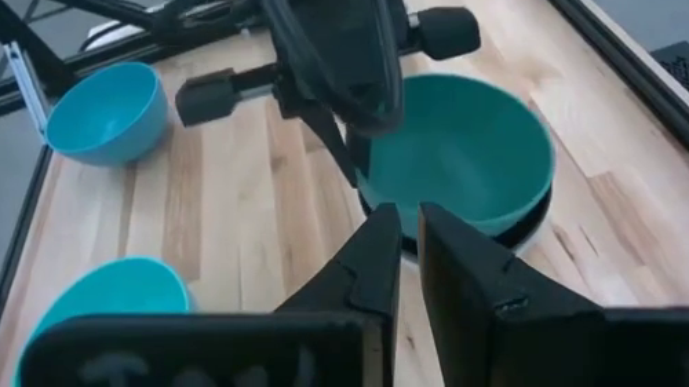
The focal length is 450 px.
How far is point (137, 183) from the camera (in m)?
0.558
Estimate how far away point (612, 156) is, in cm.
43.6
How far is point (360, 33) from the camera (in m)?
0.212
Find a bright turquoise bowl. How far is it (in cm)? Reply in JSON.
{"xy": [465, 159], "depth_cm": 37.5}
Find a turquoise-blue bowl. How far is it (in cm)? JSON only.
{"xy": [106, 124], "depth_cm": 60.3}
